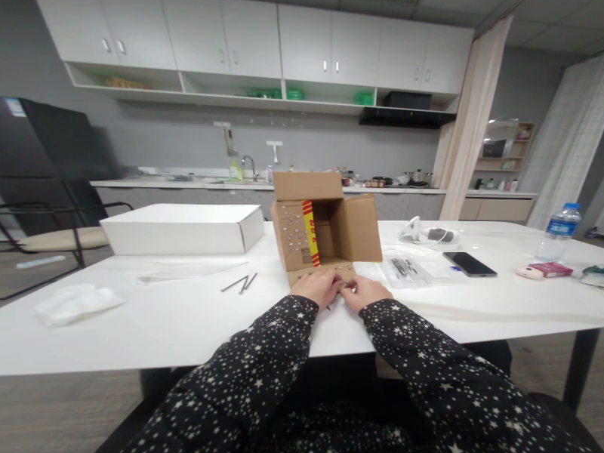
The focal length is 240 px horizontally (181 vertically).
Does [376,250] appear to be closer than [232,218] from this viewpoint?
Yes

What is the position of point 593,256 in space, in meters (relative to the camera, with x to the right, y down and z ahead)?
(0.872, 0.117, 0.522)

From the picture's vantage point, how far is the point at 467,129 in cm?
188.4

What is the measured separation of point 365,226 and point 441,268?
0.278 metres

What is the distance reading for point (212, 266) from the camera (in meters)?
0.684

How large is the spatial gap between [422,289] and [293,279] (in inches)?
11.12

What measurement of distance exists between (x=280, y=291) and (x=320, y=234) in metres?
0.254

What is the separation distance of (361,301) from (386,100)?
2530 millimetres

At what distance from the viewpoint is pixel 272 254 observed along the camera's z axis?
0.761m

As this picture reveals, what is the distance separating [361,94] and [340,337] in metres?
2.591

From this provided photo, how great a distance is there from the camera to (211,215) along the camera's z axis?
30.43 inches

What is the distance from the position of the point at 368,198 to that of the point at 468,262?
0.405 m

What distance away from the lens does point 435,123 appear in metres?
2.272

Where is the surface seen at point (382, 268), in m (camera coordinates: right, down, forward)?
(0.212, 0.149, 0.588)

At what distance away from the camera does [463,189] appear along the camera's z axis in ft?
6.533

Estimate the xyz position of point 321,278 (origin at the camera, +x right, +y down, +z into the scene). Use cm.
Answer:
(3.8, 12.9, 43.4)

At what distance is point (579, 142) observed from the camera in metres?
1.874

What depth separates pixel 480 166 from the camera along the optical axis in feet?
8.331

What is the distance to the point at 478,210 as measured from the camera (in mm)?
2667
